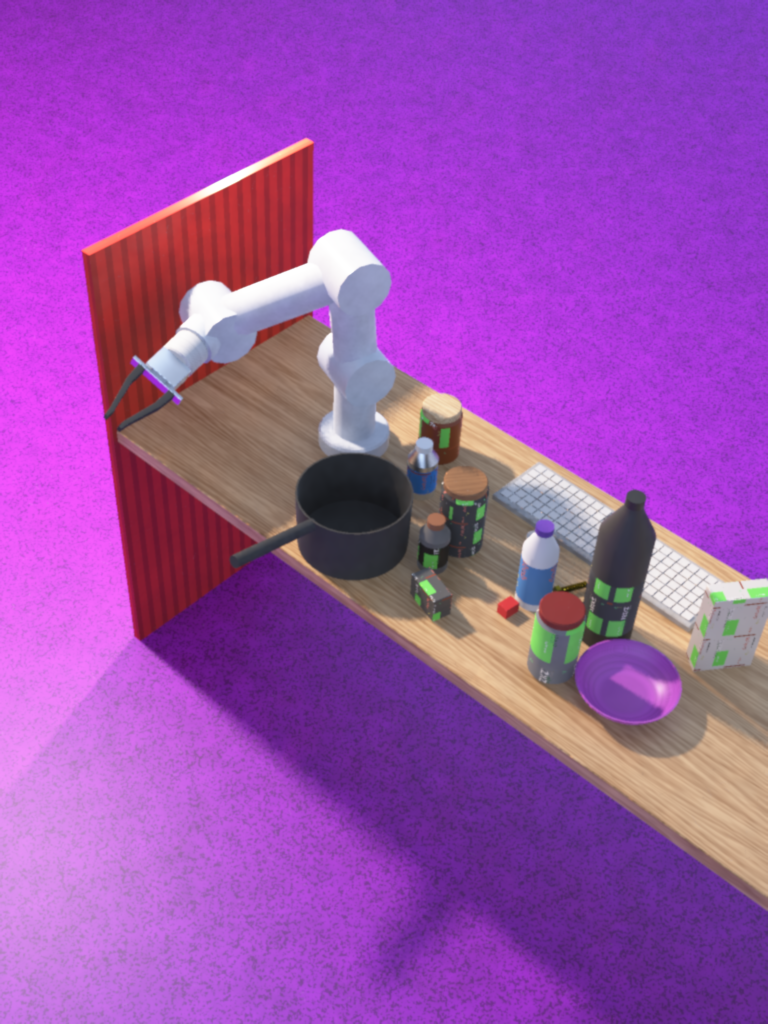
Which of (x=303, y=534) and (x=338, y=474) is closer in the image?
(x=303, y=534)

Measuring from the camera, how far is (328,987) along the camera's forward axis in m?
2.42

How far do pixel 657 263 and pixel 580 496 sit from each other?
73.12 inches

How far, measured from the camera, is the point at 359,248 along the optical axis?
2247 millimetres

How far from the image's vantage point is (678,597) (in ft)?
7.50

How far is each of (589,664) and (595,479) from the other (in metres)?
1.29

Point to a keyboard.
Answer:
(578, 534)

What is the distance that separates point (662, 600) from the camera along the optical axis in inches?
89.79

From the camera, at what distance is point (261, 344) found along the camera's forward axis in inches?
108.51

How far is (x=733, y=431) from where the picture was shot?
11.666ft

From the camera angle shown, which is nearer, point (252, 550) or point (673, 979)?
point (252, 550)

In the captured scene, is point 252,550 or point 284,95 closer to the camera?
point 252,550

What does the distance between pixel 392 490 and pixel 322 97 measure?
9.047 feet

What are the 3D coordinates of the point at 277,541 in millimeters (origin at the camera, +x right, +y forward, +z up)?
(-171, 2187, -47)

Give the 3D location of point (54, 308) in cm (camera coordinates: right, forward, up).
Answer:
(-92.5, 381.5, 57.1)

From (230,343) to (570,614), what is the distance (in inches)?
30.30

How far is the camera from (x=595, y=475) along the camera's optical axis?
341.3cm

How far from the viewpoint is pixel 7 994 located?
239.1 cm
